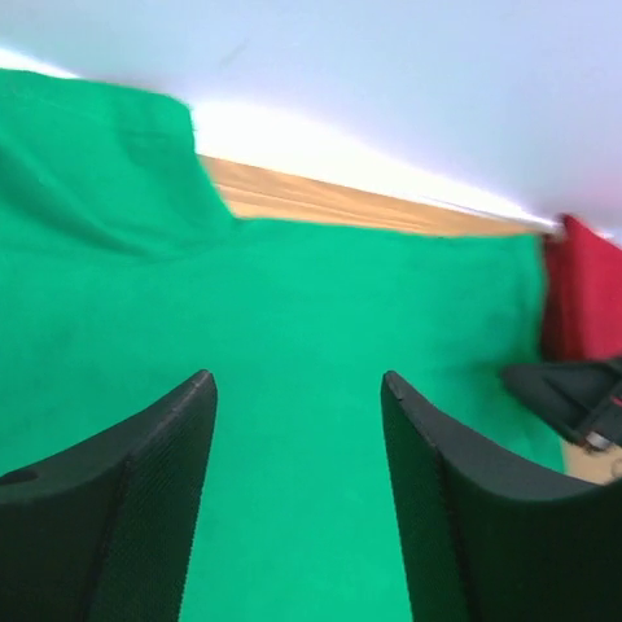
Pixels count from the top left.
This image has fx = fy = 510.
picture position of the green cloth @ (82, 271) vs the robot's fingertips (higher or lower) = higher
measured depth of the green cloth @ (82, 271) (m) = 0.288
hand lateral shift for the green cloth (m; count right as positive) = -0.127
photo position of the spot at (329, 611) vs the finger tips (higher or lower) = lower
